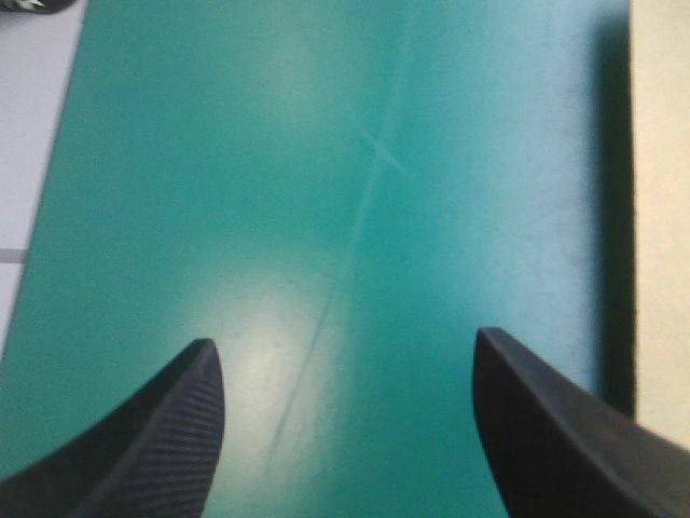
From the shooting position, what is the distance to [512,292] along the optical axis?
0.234m

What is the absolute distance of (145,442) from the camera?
0.254ft

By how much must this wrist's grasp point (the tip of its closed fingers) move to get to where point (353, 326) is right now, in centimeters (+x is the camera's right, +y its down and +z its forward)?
(0.4, 1.2, 12.8)

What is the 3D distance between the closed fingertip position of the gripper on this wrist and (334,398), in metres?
0.130

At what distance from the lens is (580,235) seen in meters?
0.232

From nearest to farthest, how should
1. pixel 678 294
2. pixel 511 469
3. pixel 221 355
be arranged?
pixel 511 469
pixel 678 294
pixel 221 355

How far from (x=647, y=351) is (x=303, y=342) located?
14.3 centimetres

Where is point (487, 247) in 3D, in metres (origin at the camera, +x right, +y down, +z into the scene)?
(0.066, 0.007, 0.241)

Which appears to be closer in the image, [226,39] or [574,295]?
[574,295]

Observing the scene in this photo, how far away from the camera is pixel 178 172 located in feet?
0.953

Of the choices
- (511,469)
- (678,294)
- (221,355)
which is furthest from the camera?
(221,355)

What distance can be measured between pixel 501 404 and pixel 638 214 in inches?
6.17

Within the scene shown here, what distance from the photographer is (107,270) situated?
0.286m

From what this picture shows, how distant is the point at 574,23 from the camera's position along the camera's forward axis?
10.02 inches

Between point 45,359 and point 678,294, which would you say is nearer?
point 678,294

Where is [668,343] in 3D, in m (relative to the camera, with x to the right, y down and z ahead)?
(0.127, 0.043, 0.208)

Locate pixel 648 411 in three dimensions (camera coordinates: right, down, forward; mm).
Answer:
(117, 68, 204)

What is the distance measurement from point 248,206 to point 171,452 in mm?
194

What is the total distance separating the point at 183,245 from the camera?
0.279 m

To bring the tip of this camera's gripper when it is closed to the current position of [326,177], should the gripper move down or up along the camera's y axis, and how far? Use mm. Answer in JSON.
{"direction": "up", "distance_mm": 59}

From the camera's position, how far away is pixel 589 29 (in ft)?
0.827

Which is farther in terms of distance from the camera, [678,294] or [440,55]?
[440,55]

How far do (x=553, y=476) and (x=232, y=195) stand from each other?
8.84 inches

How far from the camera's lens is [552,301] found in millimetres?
229

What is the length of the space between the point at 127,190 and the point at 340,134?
122mm

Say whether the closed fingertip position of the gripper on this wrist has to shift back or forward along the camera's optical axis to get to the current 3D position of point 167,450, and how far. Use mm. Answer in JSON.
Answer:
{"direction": "back", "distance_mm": 33}

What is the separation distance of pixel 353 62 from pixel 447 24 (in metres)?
0.051
